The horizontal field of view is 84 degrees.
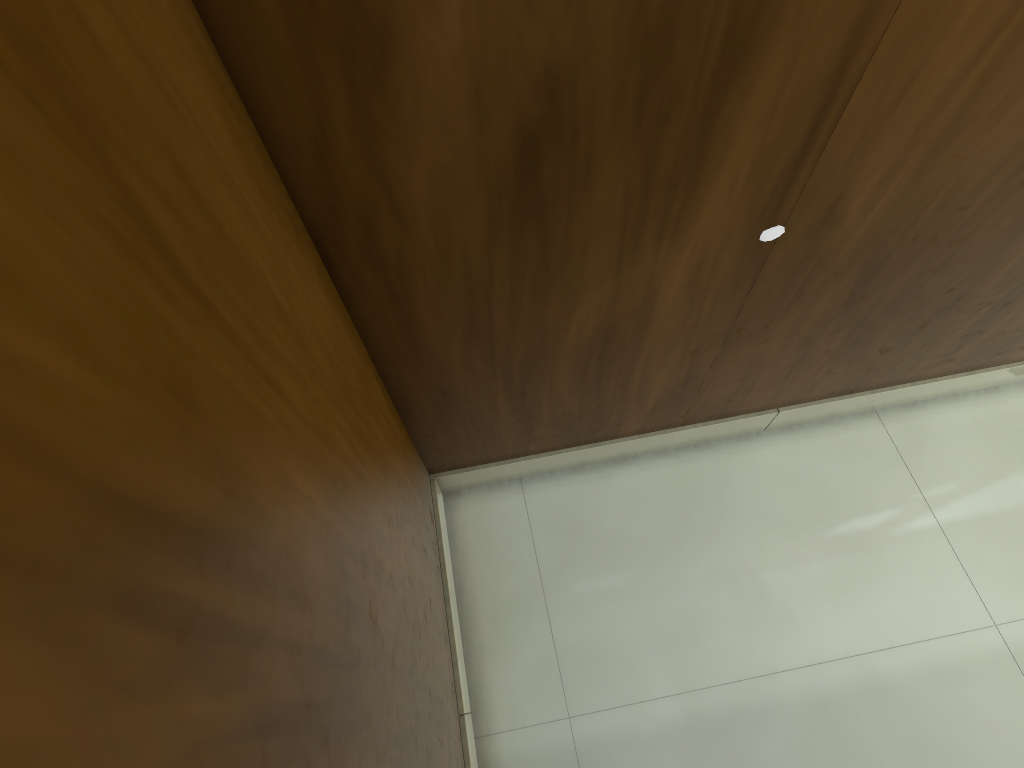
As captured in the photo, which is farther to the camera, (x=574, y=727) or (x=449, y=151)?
(x=574, y=727)

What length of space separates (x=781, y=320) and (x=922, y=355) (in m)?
0.428

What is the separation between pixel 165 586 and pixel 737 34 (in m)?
0.523

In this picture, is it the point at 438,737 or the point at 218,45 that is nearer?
the point at 218,45

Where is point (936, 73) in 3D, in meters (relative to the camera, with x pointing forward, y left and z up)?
(0.513, -0.385, 0.281)

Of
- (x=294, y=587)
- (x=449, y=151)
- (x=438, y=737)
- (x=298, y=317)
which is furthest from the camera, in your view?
(x=438, y=737)

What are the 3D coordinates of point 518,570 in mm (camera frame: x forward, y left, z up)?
(1120, -13, -369)

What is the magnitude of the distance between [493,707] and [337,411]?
74.5 centimetres

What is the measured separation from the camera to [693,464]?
3.970 ft

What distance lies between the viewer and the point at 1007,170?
2.127ft

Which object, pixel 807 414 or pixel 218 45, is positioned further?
pixel 807 414

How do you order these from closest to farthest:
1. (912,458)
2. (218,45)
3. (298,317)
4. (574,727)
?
(218,45) < (298,317) < (574,727) < (912,458)

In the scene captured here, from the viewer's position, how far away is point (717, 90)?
1.595ft

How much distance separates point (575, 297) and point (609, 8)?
33.8cm

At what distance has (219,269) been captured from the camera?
324 mm

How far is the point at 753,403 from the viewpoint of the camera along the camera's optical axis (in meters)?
1.118

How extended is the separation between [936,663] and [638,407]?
69.9 centimetres

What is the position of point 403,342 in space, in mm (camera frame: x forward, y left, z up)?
(721, 138, 53)

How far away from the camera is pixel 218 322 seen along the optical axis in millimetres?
310

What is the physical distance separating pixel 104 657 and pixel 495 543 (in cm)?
99.7

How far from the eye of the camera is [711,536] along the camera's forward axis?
1.136 metres

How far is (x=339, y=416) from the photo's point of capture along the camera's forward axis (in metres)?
0.527

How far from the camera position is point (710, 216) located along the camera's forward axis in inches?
24.52
